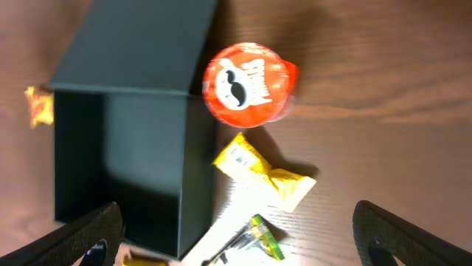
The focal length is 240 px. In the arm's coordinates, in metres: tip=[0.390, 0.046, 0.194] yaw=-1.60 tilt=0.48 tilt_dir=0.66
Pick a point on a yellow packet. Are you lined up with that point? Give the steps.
Yellow packet: at (240, 162)
Spot straight below the gripper: (287, 150)
Gap right in the picture: about -0.051 m
Gap up in the picture: about -0.012 m
Picture right, in the arm's axes = (cos(yaw), sin(yaw)) = (cos(-1.60), sin(-1.60)) = (-0.029, -1.000)
Picture up, in the arm's axes = (-sin(yaw), cos(yaw)) = (1.000, -0.029)
Move = gap right * picture right + gap up * picture up = -0.051 * (-0.029, -1.000) + (-0.012) * (1.000, -0.029) = (-0.011, 0.051) m
Goal = tip + move = (0.390, 0.046) + (-0.011, 0.051) = (0.379, 0.097) m
Length of the move = sqrt((-0.011)^2 + 0.051^2) = 0.052 m
Lined up (within 0.02 m)? 0.052 >= 0.02, so no
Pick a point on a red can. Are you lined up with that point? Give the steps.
Red can: at (249, 78)
Spot straight below the gripper: (287, 150)
Gap right in the picture: about -0.022 m
Gap up in the picture: about 0.072 m
Picture right, in the arm's axes = (cos(yaw), sin(yaw)) = (cos(-1.60), sin(-1.60)) = (-0.029, -1.000)
Picture up, in the arm's axes = (-sin(yaw), cos(yaw)) = (1.000, -0.029)
Move = gap right * picture right + gap up * picture up = -0.022 * (-0.029, -1.000) + 0.072 * (1.000, -0.029) = (0.073, 0.020) m
Goal = tip + move = (0.390, 0.046) + (0.073, 0.020) = (0.463, 0.066) m
Length of the move = sqrt(0.073^2 + 0.020^2) = 0.076 m
Lined up (within 0.02 m)? 0.076 >= 0.02, so no
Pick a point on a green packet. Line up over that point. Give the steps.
Green packet: at (254, 240)
Spot straight below the gripper: (287, 150)
Gap right in the picture: about -0.036 m
Gap up in the picture: about -0.111 m
Picture right, in the arm's axes = (cos(yaw), sin(yaw)) = (cos(-1.60), sin(-1.60)) = (-0.029, -1.000)
Picture up, in the arm's axes = (-sin(yaw), cos(yaw)) = (1.000, -0.029)
Move = gap right * picture right + gap up * picture up = -0.036 * (-0.029, -1.000) + (-0.111) * (1.000, -0.029) = (-0.110, 0.039) m
Goal = tip + move = (0.390, 0.046) + (-0.110, 0.039) = (0.280, 0.085) m
Length of the move = sqrt((-0.110)^2 + 0.039^2) = 0.117 m
Lined up before moving (within 0.02 m)? 0.117 >= 0.02, so no
